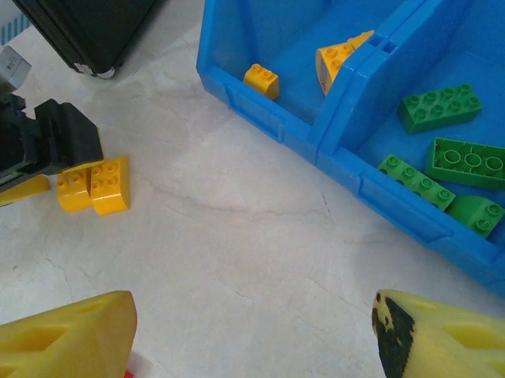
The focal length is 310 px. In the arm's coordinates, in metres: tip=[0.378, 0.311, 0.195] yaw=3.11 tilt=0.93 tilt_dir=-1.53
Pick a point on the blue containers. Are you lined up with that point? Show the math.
Blue containers: at (260, 102)
Going straight down, the gripper lands at: (275, 331)
Gap right in the image ≈ -0.003 m
Gap up in the image ≈ 0.187 m
Image right, in the arm's axes = (cos(yaw), sin(yaw)) = (cos(3.11), sin(3.11)) = (-1.000, 0.032)
Image up, in the arm's axes = (-sin(yaw), cos(yaw)) = (-0.032, -1.000)
Move = gap right × image right + gap up × image up = -0.003 × (-1.000, 0.032) + 0.187 × (-0.032, -1.000) = (-0.003, -0.187) m
Target = tip + move = (0.378, 0.311) + (-0.003, -0.187) = (0.375, 0.124) m
Distance to move = √((-0.003)² + (-0.187)²) = 0.187 m
Lined up (within 0.02 m)? 0.187 ≥ 0.02, so no
